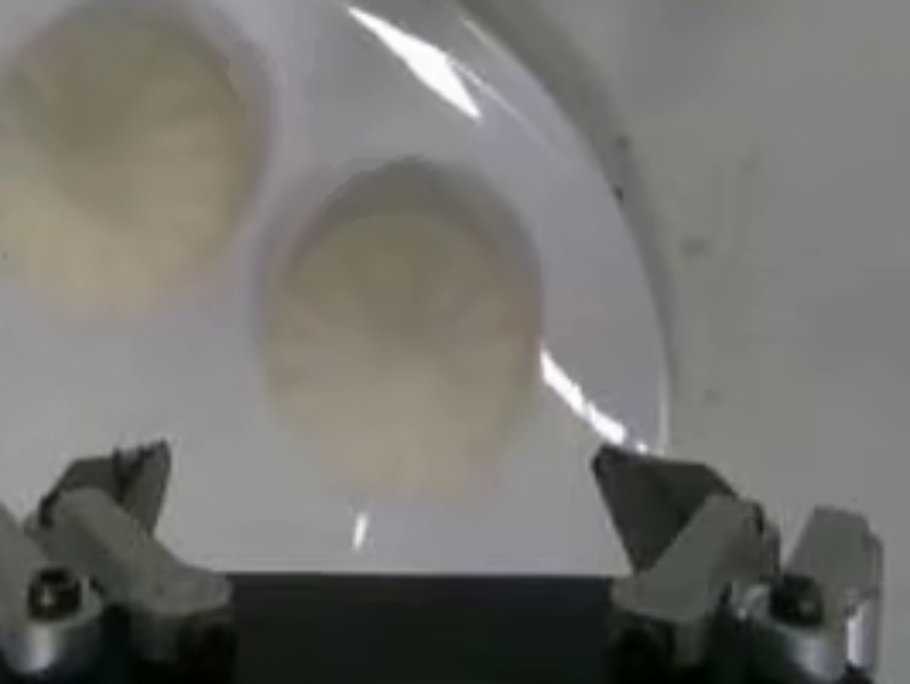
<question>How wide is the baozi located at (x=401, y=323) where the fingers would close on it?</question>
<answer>~9.0 cm</answer>
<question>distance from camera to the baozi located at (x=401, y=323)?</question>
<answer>~34.1 cm</answer>
